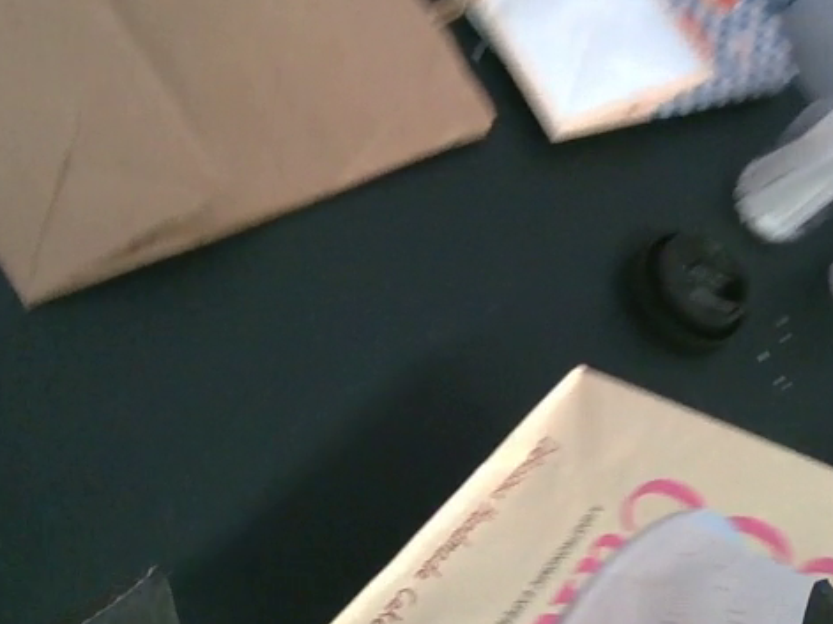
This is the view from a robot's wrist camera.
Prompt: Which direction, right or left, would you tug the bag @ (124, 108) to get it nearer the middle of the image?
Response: Right.

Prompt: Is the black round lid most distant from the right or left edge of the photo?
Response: Left.

